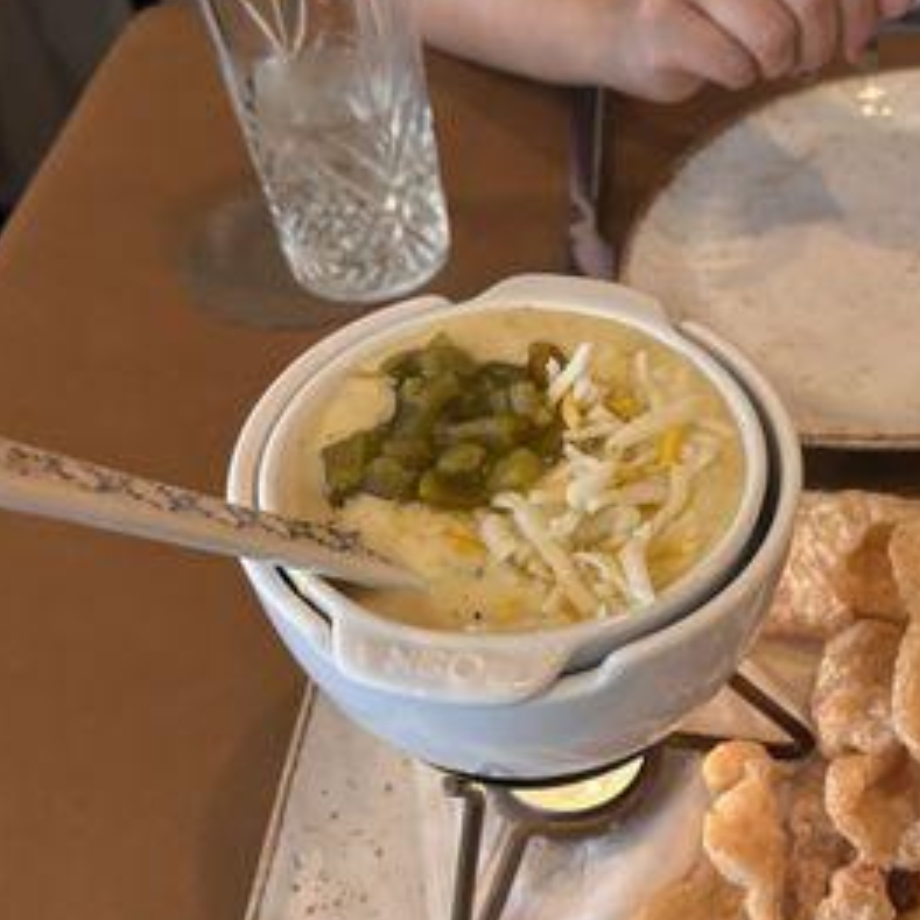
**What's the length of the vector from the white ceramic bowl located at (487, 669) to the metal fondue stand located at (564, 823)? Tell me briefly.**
Just about 12.1 centimeters.

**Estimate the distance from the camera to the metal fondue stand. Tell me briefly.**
It's 66.1 centimeters away.

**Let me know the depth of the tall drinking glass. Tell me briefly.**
I'd estimate 85.6 centimeters.

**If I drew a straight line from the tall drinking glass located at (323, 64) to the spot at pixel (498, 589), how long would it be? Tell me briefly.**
It comes to 35.0 centimeters.

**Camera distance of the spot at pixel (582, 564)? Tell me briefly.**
Close to 57.8 centimeters.

